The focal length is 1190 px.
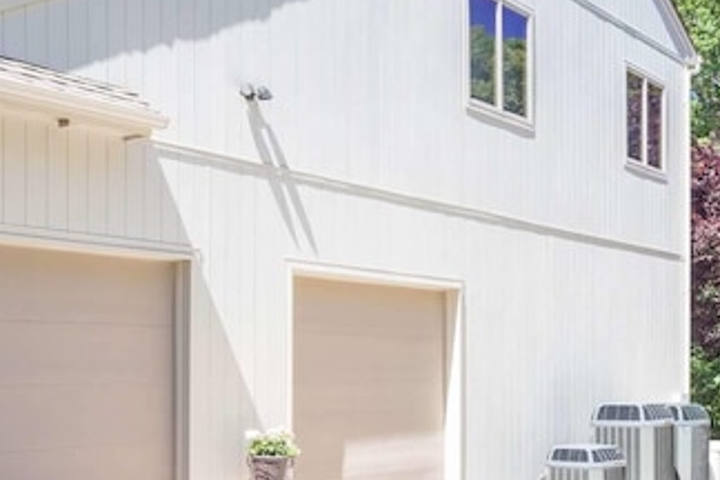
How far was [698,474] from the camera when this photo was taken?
12.3m

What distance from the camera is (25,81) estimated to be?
22.8 ft

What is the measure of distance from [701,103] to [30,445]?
73.6ft

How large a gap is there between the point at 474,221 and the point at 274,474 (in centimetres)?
433

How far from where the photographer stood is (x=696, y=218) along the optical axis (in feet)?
57.2

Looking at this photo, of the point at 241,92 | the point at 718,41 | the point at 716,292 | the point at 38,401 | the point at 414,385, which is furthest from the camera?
the point at 718,41

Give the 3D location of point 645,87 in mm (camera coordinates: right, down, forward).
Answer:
(3640, -1941, 15380)

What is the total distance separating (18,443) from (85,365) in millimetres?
738

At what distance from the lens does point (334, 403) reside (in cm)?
1015

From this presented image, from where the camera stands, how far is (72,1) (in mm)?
7850

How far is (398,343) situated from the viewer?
1092 cm

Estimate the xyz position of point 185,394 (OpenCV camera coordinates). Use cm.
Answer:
(-125, 111, 843)

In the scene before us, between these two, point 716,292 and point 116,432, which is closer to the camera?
point 116,432

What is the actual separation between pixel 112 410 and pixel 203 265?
1.28m

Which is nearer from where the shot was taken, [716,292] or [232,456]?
[232,456]

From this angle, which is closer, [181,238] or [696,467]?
[181,238]

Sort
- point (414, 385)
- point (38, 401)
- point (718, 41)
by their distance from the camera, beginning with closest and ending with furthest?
point (38, 401)
point (414, 385)
point (718, 41)

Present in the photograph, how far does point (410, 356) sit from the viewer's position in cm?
1107

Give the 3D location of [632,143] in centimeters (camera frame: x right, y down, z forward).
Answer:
(344, -122, 1524)

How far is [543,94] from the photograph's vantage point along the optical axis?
42.7 ft

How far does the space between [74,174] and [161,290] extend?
1244 mm

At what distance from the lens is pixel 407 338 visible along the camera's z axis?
11.1m

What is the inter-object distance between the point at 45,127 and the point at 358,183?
3501 millimetres
